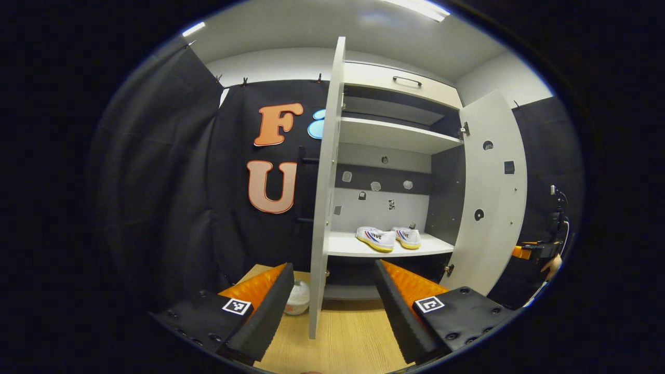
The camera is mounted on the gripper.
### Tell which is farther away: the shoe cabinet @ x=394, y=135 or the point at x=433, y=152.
point at x=433, y=152

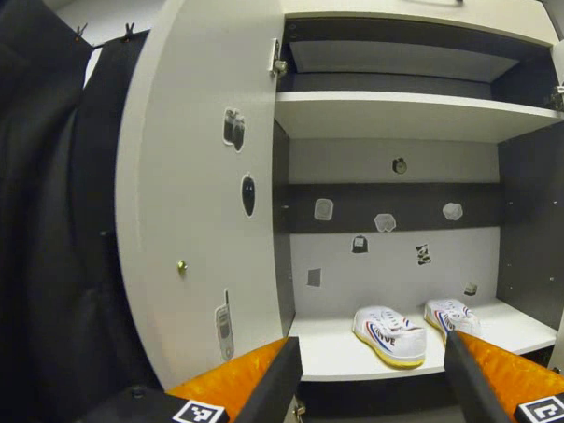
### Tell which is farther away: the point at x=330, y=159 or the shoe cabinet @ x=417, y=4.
point at x=330, y=159

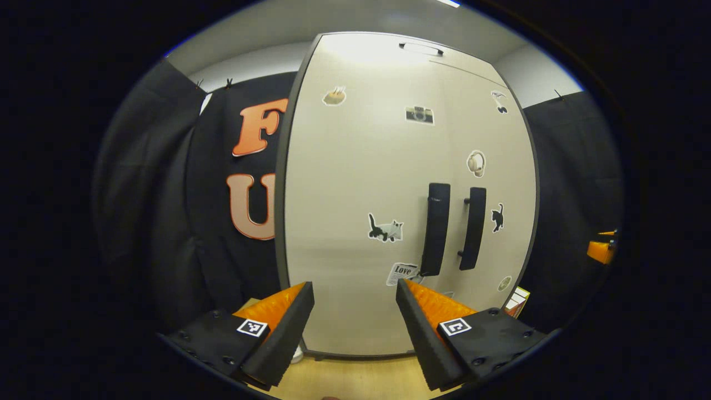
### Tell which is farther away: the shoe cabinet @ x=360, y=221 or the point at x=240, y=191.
point at x=240, y=191

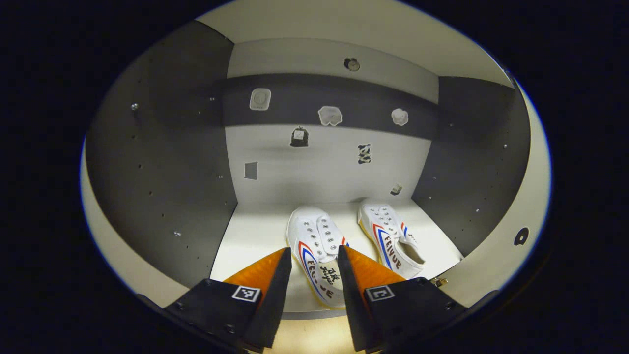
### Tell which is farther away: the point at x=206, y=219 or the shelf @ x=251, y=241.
shelf @ x=251, y=241

